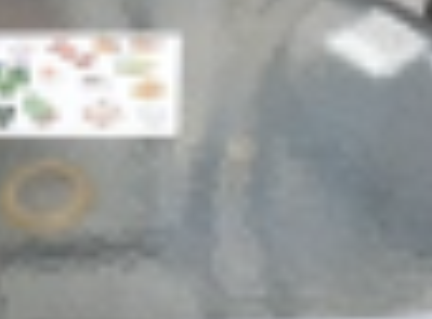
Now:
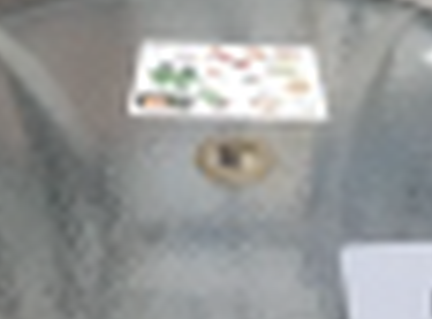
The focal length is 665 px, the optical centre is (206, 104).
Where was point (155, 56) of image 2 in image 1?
out of view
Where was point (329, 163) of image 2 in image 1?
[167, 200]
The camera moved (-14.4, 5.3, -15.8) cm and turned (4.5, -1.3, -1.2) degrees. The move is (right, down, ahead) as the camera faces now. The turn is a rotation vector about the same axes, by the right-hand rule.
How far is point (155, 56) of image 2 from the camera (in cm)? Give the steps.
Same point in image 1: out of view, so can't triangulate
Estimated depth ≈ 81.6 cm
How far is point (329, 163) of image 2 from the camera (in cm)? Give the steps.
Same point in image 1: (167, 200)
Lens distortion: small
Corrected for the turn = (167, 200) rotated by (-4.5, 1.3, 1.2) degrees = (179, 253)
Disparity in x = 179 − 329 = -150 px
Pixels from centre = 179 − 206 = -27 px
Depth = (focal length × move right − pixels from centre × move ahead) / disparity = (665 × (-14.4) − (-27) × (-15.8)) / (-150) = (-9576 − 426.6) / (-150) = -10002.6 / (-150) = 66.7 cm
